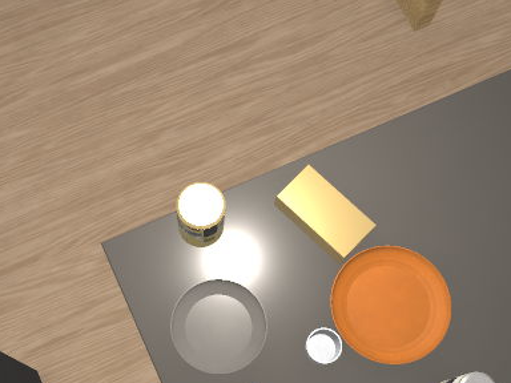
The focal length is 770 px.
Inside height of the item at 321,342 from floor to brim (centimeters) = 3.3
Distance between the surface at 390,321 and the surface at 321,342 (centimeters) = 11.5
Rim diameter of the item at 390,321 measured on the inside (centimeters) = 18.5
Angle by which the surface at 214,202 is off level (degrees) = 1
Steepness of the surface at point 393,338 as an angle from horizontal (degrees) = 0
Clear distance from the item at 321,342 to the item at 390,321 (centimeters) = 0.7
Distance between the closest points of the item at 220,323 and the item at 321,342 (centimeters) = 6.2
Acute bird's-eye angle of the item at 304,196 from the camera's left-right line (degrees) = 44
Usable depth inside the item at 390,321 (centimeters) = 1.9
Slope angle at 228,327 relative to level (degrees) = 0
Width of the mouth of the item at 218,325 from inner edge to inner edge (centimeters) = 14.6
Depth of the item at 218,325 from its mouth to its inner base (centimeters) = 1.8
